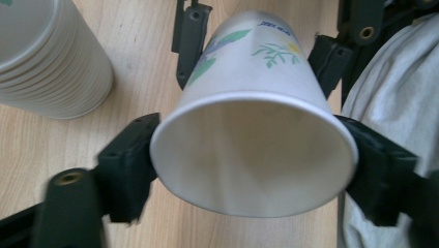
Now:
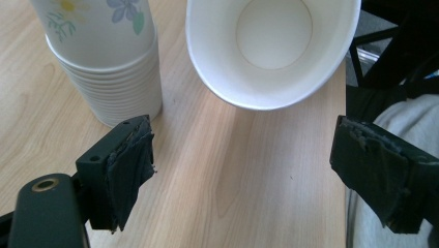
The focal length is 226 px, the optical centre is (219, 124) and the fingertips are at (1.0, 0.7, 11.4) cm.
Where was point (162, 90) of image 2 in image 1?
[109, 56]
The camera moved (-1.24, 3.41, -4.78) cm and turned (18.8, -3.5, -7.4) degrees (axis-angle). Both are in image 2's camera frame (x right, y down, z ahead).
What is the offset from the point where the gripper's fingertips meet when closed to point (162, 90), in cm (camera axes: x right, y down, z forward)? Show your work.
In image 1: (109, 56)
Lens distortion: small
With the camera's turn undone = (109, 56) rotated by (-18.8, 3.5, 7.4) degrees = (135, 121)
Disparity in y = 121 − 90 = 31 px
Pixels from centre = 121 − 124 = -3 px
Depth = (focal length × move down − pixels from centre × move ahead) / disparity = (226 × 3.41 − (-3) × (-4.78)) / 31 = (770.66 − 14.34) / 31 = 756.32 / 31 = 24.4 cm
Right of the camera = (x − centre x) × depth / focal length = (162 − 219) × 24.4 / 226 = -6.2 cm
Down from the camera = (y − centre y) × depth / focal length = (90 − 124) × 24.4 / 226 = -3.7 cm
Offset = (right, down, depth) − fingertips = (-6.2, -3.7, 24.4) − (1.0, 0.7, 11.4) = (-7.2, -4.4, 13.0) cm
Is that point where the fingertips would close? no
